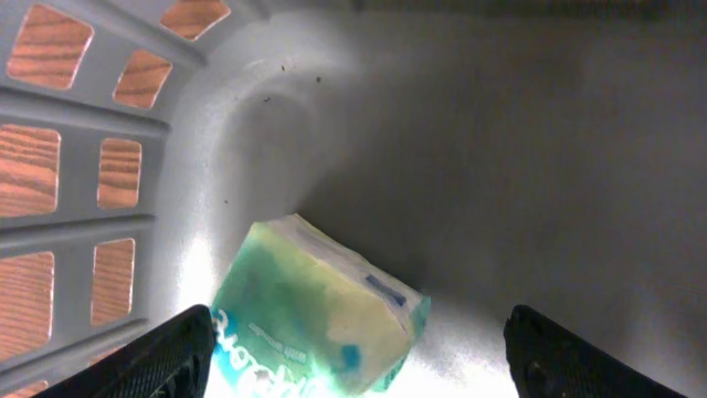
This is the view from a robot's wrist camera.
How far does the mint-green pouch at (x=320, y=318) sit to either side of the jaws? 0.008 metres left
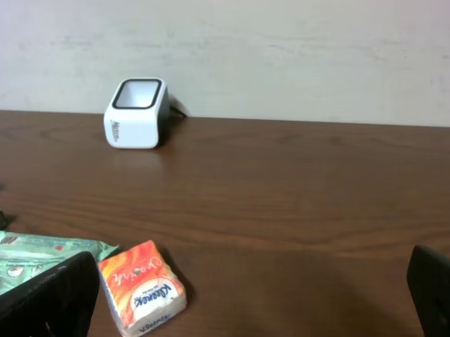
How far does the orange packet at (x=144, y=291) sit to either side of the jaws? 0.081 metres left
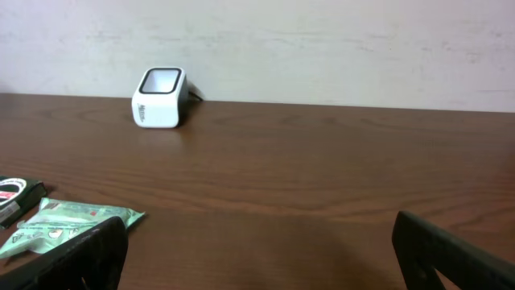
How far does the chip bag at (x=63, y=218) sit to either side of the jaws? 0.204 metres left
